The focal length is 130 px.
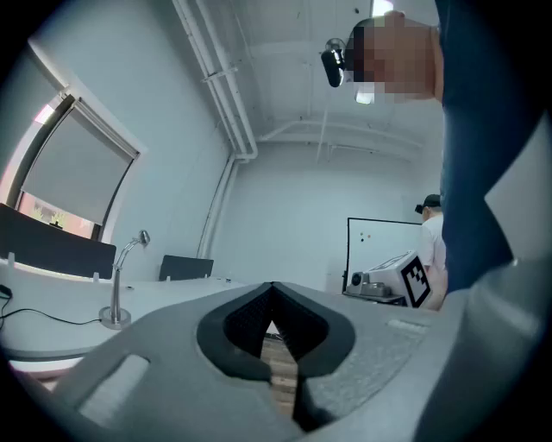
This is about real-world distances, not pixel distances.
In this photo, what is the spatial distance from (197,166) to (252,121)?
4.890 feet

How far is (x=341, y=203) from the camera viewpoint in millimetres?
1937

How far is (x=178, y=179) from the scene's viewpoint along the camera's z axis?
1120 millimetres

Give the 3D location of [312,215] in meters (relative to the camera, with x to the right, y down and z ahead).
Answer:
(0.563, -0.063, 1.908)

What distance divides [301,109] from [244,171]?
1.51 m

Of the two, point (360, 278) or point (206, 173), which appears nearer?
point (360, 278)

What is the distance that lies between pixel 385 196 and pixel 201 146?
295.8 cm

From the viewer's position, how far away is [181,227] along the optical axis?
1244 millimetres

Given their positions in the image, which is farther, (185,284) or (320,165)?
(320,165)

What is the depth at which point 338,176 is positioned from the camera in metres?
2.10

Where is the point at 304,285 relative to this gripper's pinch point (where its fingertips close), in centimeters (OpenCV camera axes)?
(39.1, 83.0, 150.5)

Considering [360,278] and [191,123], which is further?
[191,123]

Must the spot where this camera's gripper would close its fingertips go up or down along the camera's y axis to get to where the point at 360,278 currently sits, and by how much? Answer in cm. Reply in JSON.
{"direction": "down", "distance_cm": 2.5}

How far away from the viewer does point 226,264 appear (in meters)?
1.74

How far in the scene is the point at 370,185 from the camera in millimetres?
1996

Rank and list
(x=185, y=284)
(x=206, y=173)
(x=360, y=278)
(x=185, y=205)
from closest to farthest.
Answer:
(x=360, y=278), (x=185, y=284), (x=185, y=205), (x=206, y=173)

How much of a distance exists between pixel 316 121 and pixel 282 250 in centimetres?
218.4

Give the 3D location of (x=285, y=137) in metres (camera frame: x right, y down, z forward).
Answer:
(0.189, -1.558, 2.233)

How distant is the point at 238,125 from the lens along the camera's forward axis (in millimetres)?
1669

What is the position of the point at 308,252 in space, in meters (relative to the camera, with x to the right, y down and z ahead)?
(0.462, 0.459, 1.749)

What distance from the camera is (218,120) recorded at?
5.031ft

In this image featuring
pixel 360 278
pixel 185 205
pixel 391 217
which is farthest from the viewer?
pixel 391 217

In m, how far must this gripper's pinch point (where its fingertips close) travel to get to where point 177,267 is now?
1.42

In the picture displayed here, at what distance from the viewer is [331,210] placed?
6.278 feet

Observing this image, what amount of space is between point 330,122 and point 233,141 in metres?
1.67

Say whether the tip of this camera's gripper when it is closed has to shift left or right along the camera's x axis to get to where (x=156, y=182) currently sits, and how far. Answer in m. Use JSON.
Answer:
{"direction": "left", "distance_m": 1.043}

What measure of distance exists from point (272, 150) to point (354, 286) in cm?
266.5
